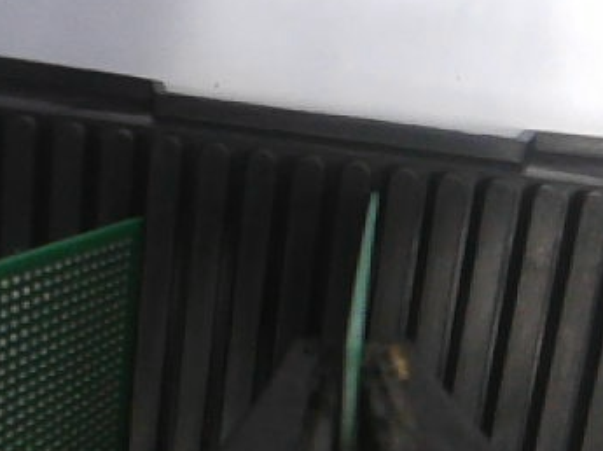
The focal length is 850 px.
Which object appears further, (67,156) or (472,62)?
(472,62)

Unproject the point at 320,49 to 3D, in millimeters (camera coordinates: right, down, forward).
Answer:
(5, -41, 201)

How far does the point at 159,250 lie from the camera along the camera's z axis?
17.6 centimetres

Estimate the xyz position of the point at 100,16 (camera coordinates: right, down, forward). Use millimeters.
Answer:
(-47, -49, 204)

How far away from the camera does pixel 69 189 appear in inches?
6.91

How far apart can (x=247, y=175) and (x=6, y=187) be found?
0.049m

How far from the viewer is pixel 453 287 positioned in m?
0.173

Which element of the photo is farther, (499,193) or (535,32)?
(535,32)

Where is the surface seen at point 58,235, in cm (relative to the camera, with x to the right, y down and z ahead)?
(-4.9, 0.2, 17.8)

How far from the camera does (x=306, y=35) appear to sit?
0.658ft

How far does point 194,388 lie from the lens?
0.596 ft

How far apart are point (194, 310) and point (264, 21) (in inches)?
2.77

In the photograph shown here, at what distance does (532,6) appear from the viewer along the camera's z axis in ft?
0.640

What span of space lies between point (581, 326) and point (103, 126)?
0.104m

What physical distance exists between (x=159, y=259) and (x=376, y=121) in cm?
5.9

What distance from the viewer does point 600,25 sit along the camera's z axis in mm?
194

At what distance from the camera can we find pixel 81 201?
17.6cm

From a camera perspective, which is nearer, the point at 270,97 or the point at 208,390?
the point at 208,390

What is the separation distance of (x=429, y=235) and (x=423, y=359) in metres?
0.026

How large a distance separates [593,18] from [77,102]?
118mm

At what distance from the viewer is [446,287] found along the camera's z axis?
171 mm
